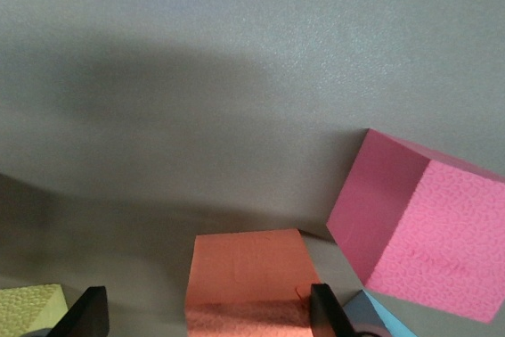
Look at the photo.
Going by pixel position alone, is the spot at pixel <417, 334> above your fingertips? No.
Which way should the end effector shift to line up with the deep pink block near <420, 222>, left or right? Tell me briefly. To center on the deep pink block near <420, 222>, the arm must translate right.
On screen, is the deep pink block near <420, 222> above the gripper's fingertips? Yes.
